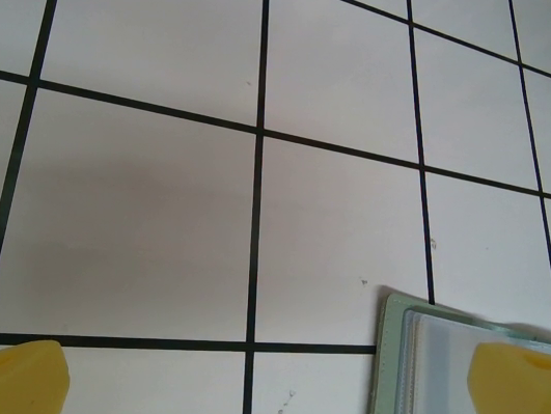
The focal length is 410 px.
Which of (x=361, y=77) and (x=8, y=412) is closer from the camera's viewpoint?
(x=8, y=412)

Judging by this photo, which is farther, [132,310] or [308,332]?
[308,332]

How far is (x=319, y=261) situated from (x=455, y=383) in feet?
0.30

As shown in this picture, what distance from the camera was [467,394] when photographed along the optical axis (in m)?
0.20

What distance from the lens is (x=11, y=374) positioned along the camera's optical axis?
7.4cm

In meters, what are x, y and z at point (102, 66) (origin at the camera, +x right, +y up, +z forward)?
(-0.076, 0.061, 0.177)

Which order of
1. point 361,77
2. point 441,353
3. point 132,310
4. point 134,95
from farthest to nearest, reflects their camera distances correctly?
point 361,77 > point 441,353 > point 134,95 > point 132,310

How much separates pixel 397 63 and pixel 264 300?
167 millimetres

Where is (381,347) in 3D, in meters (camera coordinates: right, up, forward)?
(0.050, -0.066, 0.193)

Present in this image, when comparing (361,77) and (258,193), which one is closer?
(258,193)

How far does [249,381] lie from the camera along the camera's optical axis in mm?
168

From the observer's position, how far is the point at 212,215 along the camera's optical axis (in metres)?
0.18

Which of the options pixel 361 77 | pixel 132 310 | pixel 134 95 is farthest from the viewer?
pixel 361 77

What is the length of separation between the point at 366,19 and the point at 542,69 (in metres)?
0.16

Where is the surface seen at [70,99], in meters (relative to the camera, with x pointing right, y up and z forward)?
(-0.086, 0.045, 0.168)

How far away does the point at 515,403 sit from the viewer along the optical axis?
79 millimetres

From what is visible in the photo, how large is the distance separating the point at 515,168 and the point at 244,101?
0.19 metres

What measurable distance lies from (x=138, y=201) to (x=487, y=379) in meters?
0.14

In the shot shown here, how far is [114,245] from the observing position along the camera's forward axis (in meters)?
0.16

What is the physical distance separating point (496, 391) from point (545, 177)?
0.810ft

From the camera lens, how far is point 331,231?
202 mm

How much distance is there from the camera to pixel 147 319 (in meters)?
0.16

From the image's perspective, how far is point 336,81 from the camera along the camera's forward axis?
0.23 metres
